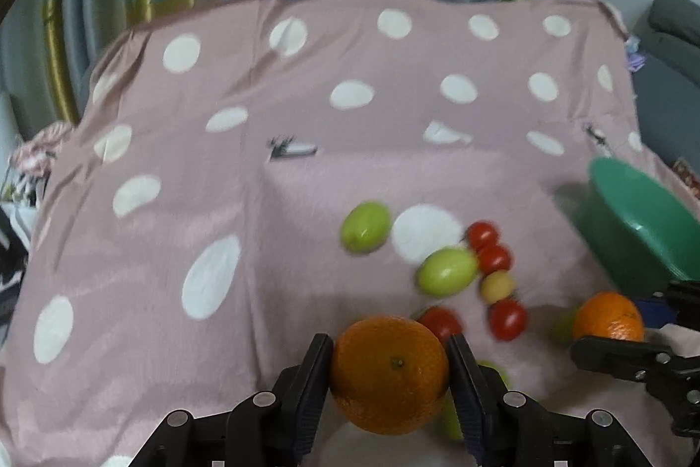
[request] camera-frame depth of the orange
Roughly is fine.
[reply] 0.09 m.
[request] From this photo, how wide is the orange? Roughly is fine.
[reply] 0.04 m.
